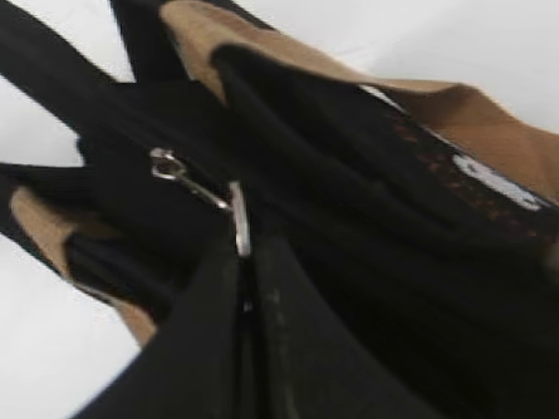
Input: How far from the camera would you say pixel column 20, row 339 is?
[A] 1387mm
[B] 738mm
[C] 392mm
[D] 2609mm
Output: [C] 392mm
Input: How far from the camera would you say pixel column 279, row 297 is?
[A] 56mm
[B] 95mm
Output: [B] 95mm
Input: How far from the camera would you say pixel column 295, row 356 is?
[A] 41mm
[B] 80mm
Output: [B] 80mm
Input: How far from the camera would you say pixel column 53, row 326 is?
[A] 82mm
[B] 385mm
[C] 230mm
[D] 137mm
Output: [B] 385mm
